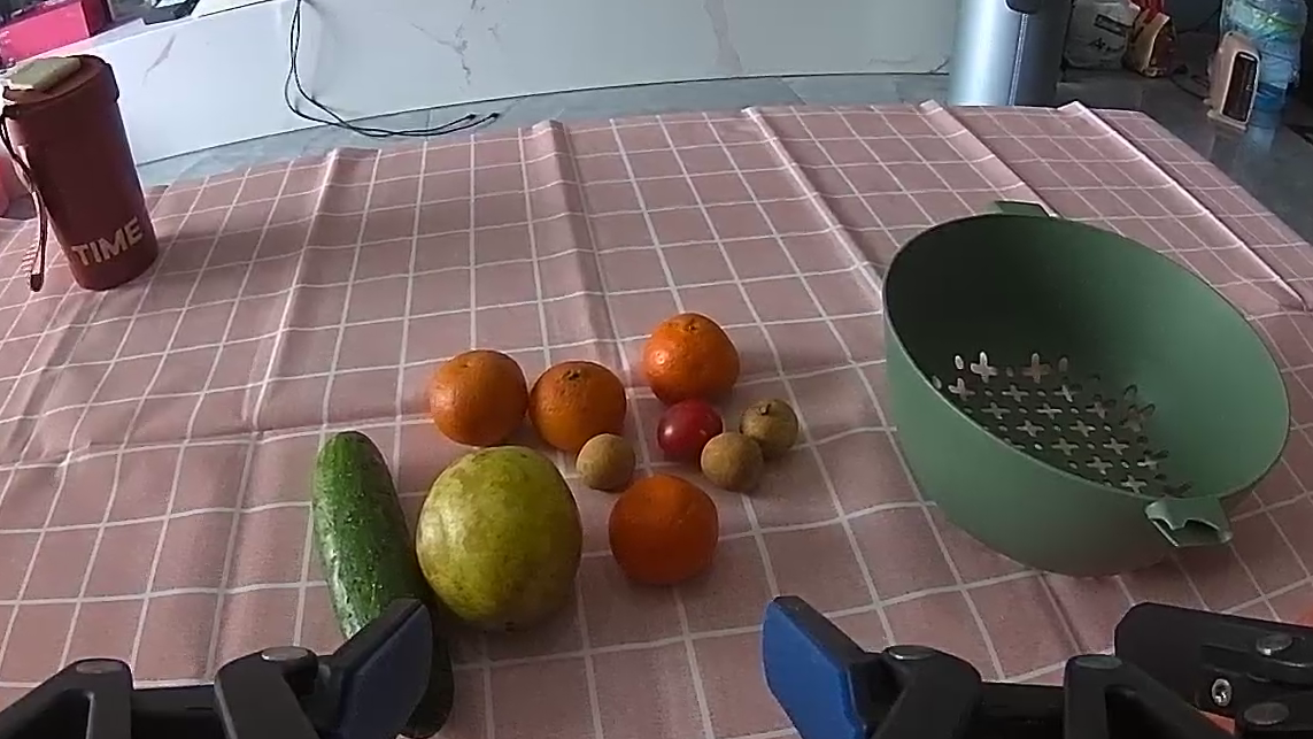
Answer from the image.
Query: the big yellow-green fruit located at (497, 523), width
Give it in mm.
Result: ~59 mm
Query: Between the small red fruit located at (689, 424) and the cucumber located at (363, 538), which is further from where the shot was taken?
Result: The small red fruit
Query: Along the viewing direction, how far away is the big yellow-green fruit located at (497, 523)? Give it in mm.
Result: ~292 mm
